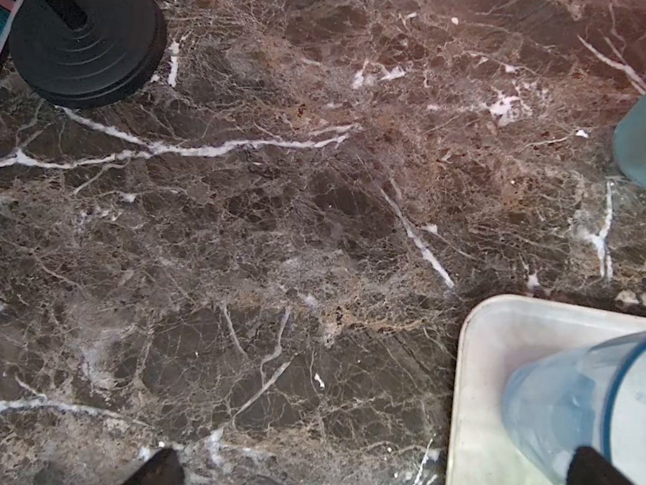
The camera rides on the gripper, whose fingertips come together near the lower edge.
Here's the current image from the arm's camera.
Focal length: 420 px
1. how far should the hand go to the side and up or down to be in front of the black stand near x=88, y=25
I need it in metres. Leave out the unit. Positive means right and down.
(-0.214, -0.075)
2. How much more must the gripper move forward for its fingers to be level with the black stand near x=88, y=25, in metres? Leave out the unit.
0.287
